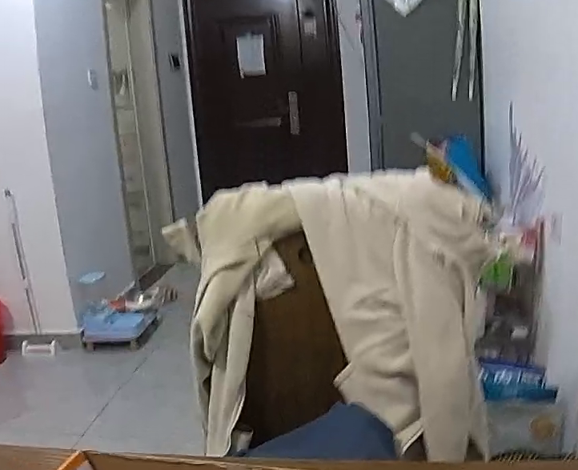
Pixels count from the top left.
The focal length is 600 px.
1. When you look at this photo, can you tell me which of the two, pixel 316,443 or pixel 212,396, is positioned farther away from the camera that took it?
Pixel 212,396
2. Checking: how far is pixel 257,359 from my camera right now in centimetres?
106 cm
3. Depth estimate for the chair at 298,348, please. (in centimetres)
105 cm
